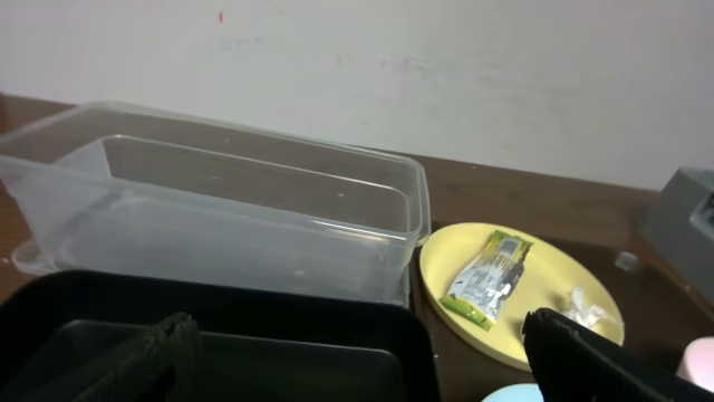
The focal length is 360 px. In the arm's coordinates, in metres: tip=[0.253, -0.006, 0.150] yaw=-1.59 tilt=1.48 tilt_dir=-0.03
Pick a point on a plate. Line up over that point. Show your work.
Plate: pixel (553, 273)
Spot straight below the gripper: below the image
Error right in the image ~ 0.231 m
Error up in the image ~ 0.221 m
Image right, in the arm's axes = (cos(yaw), sin(yaw)) = (cos(-1.59), sin(-1.59)) = (-0.019, -1.000)
Image up, in the arm's axes = (-sin(yaw), cos(yaw)) = (1.000, -0.019)
Move = error right * image right + error up * image up = 0.231 * (-0.019, -1.000) + 0.221 * (1.000, -0.019) = (0.217, -0.235) m
New position = tip + move = (0.253, -0.006) + (0.217, -0.235) = (0.470, -0.241) m
Length of the move = sqrt(0.217**2 + (-0.235)**2) = 0.320 m
Lined up before moving (within 0.02 m)? 0.320 >= 0.02, so no
